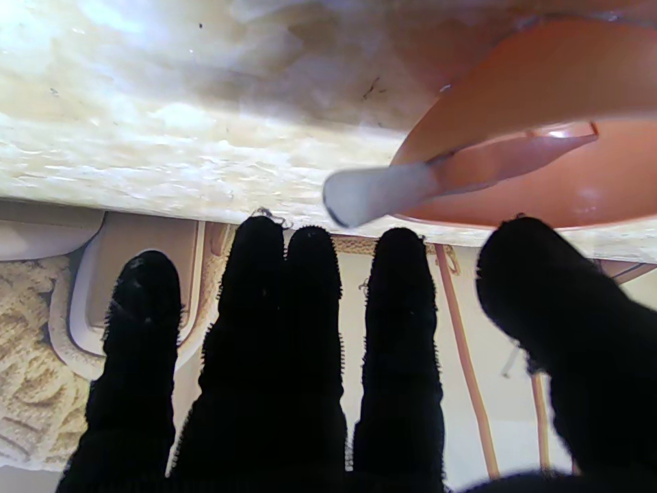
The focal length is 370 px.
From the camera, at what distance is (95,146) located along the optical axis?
18.8 centimetres

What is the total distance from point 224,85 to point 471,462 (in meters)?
0.44

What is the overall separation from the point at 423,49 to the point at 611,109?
5.7 cm

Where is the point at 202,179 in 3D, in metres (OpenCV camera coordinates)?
(-0.081, -0.043, 0.236)

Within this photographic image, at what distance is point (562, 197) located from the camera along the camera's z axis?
0.14 meters

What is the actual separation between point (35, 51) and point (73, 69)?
12mm

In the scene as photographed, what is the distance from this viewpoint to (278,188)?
0.25 metres

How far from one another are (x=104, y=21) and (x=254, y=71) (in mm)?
44

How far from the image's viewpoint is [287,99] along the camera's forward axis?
138mm

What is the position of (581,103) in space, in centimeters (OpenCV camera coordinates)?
(4.6, -2.6, 7.1)

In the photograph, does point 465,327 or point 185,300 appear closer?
point 185,300

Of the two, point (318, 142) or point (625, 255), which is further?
point (625, 255)

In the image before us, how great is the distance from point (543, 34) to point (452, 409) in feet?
1.31

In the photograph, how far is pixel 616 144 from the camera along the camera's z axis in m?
0.12

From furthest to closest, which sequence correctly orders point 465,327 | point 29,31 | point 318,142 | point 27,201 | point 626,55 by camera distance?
point 465,327, point 27,201, point 318,142, point 29,31, point 626,55

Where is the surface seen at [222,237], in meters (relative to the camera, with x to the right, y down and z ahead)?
(-0.107, -0.009, 0.370)

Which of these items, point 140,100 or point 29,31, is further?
point 140,100

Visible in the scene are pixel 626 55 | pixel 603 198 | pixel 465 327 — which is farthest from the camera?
pixel 465 327

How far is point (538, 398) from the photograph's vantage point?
0.43m

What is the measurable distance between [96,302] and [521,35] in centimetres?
34.2

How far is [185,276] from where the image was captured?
1.135 feet

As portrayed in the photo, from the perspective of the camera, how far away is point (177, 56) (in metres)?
0.12

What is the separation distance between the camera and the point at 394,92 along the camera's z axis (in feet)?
0.43
